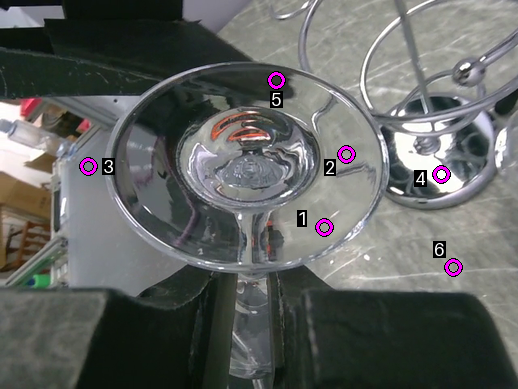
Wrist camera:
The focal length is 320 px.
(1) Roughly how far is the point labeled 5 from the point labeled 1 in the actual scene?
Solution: 0.058 m
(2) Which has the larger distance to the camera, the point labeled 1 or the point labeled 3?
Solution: The point labeled 3
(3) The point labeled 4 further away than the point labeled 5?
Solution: Yes
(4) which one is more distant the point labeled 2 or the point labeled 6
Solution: The point labeled 6
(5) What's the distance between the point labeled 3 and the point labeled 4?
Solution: 0.845 m
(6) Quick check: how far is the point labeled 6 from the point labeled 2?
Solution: 0.305 m
